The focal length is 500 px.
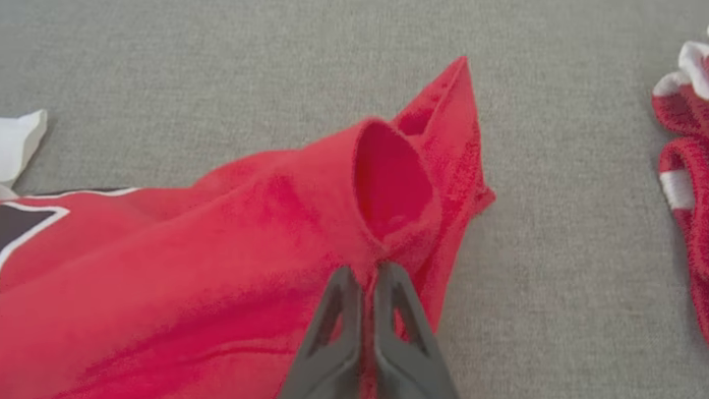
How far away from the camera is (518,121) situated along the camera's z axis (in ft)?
0.749

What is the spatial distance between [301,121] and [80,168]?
0.330 feet

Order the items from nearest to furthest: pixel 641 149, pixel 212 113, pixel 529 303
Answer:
pixel 529 303 → pixel 641 149 → pixel 212 113

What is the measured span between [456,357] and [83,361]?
11.8 cm

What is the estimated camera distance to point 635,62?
0.247m

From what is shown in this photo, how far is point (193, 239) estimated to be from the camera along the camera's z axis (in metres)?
0.119

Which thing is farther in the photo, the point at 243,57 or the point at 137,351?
the point at 243,57

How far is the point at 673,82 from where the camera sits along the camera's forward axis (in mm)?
209

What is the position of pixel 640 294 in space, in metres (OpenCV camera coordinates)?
(0.110, 0.036, 0.180)

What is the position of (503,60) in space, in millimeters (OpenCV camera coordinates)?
(74, -69, 252)

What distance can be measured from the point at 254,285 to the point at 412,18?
0.206 metres

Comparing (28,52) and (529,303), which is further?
(28,52)

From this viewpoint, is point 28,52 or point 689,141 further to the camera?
point 28,52

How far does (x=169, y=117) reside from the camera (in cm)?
24.3

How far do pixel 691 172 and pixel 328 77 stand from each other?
165mm

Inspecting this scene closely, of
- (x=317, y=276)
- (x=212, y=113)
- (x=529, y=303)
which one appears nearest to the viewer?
(x=317, y=276)

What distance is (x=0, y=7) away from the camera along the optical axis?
310 mm

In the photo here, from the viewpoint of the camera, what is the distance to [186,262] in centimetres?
11.7

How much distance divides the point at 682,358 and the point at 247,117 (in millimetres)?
208

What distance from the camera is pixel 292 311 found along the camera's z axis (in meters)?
0.116

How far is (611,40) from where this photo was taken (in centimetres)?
25.8

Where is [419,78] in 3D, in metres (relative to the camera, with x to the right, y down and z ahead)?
(0.032, -0.058, 0.248)

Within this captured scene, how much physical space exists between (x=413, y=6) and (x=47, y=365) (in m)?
0.243
